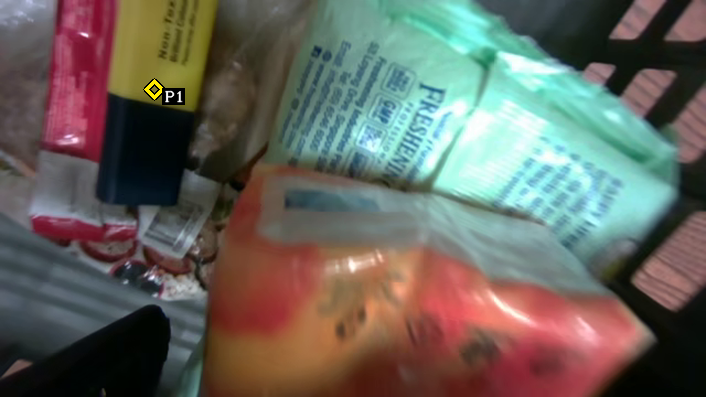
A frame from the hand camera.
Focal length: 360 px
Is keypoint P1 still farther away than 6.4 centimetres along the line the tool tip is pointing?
No.
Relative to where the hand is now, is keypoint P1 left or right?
Left.
